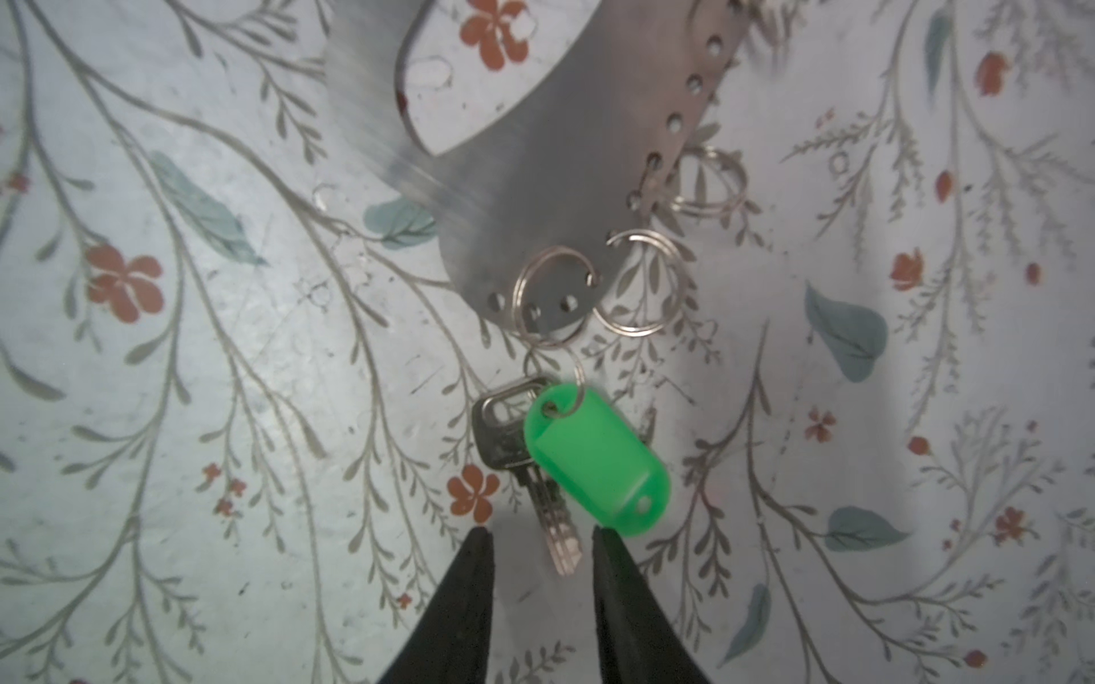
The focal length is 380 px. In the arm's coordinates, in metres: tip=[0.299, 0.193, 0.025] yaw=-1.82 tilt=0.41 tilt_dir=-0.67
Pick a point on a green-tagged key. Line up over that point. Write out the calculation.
Green-tagged key: at (504, 439)
Going straight down, the gripper lands at: (533, 528)
Offset right in the picture ≈ -0.007 m
Offset up in the picture ≈ 0.024 m
Picture right, in the arm's axes = (cos(yaw), sin(yaw)) = (cos(-1.82), sin(-1.82)) = (-0.247, -0.969)
Picture up, in the arm's axes = (-sin(yaw), cos(yaw)) = (0.969, -0.247)
Move = offset right * picture right + offset up * picture up = -0.007 * (-0.247, -0.969) + 0.024 * (0.969, -0.247) = (0.025, 0.001) m
Target = tip + move = (0.299, 0.193) + (0.025, 0.001) = (0.324, 0.194) m
Distance to move = sqrt(0.025^2 + 0.001^2) = 0.025 m
Lined up to begin with (within 0.02 m)? 0.025 >= 0.02, so no
